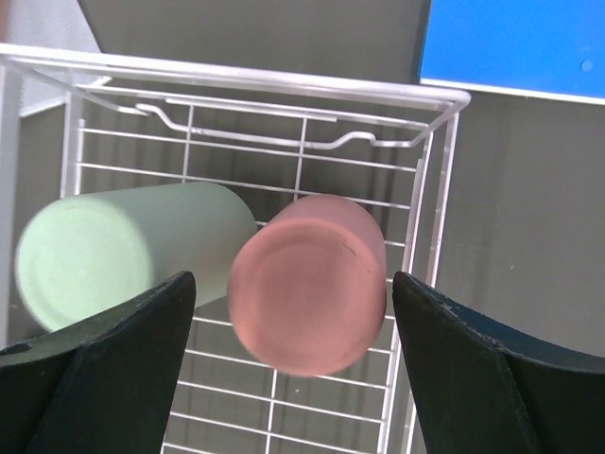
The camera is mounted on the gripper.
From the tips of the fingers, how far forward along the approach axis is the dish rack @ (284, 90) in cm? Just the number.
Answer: 11.1
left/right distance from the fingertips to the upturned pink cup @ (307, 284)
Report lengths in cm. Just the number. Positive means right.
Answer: 0.6
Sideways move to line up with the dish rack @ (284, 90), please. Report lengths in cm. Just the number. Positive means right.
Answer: -0.6
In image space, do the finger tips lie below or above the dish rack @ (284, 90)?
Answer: below
